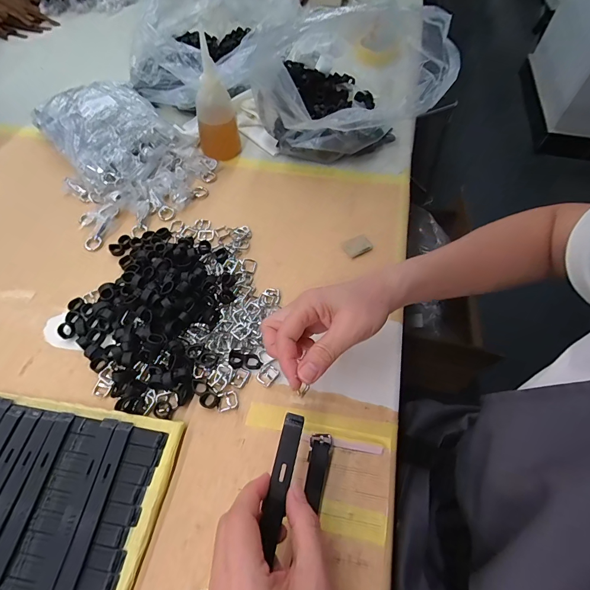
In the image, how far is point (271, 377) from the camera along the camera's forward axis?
1.275 ft

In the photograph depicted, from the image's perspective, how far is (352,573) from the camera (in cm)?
29.6

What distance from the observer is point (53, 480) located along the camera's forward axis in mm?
330

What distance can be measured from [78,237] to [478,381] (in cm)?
103.2

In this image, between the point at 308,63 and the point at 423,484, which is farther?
the point at 308,63

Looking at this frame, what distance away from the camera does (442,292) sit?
0.376m

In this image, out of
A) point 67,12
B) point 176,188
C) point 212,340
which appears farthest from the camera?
point 67,12

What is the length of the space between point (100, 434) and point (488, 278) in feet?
1.381

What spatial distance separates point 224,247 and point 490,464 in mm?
376

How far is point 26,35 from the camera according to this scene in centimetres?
83.5

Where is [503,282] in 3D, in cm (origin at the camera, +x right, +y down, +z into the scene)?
(22.5, -1.3, 38.6)

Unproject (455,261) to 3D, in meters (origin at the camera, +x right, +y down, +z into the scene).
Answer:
(0.162, -0.034, 0.364)

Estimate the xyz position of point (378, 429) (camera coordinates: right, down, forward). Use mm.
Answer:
(83, 134, 357)

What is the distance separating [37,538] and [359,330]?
327mm

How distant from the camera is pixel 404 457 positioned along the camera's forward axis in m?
0.430

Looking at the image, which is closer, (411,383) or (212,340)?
(212,340)

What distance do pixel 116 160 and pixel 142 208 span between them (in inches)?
4.07

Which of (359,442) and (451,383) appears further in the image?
(451,383)

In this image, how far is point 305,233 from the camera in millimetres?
502

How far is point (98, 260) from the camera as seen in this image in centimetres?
48.1

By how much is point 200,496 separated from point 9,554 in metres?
0.158

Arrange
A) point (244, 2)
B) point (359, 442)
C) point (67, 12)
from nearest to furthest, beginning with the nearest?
point (359, 442), point (244, 2), point (67, 12)

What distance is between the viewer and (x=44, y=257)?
486 mm
